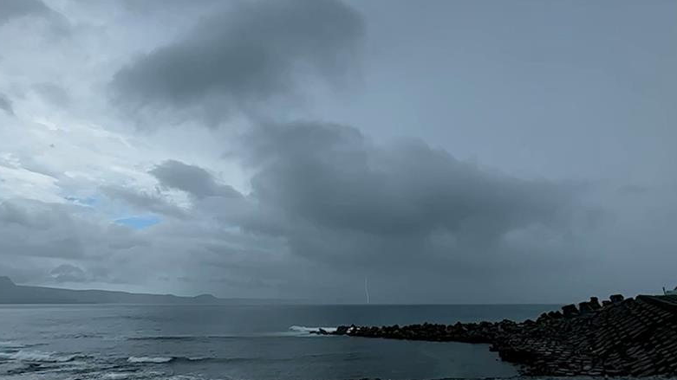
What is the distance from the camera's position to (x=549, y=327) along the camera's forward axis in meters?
42.9

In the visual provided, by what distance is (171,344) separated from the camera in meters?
43.6

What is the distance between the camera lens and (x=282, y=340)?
158ft

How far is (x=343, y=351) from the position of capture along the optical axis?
120 feet

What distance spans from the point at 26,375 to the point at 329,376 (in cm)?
1531

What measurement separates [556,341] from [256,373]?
875 inches

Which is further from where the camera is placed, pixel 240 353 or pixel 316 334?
pixel 316 334

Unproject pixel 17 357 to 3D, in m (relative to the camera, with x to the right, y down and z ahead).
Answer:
(-22.19, 11.63, 32.17)

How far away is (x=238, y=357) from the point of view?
33063 mm

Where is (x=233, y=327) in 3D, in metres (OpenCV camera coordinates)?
(-15.88, 20.99, 70.43)

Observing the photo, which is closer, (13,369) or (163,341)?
(13,369)

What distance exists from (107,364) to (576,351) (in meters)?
28.5

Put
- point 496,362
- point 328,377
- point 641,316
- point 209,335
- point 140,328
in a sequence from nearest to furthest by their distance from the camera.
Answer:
point 328,377, point 496,362, point 641,316, point 209,335, point 140,328

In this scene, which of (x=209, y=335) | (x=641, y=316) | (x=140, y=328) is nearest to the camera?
(x=641, y=316)

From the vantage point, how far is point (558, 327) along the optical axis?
42245mm

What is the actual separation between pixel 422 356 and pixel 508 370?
9.49m

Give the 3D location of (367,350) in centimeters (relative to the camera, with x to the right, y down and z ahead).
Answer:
(235, 1294, 3745)

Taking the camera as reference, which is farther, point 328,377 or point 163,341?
point 163,341

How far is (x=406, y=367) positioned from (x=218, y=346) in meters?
21.6

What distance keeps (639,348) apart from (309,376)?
53.2ft

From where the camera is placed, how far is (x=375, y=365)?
27.5 metres

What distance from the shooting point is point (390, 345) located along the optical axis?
40821 mm

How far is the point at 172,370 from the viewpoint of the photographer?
84.9ft
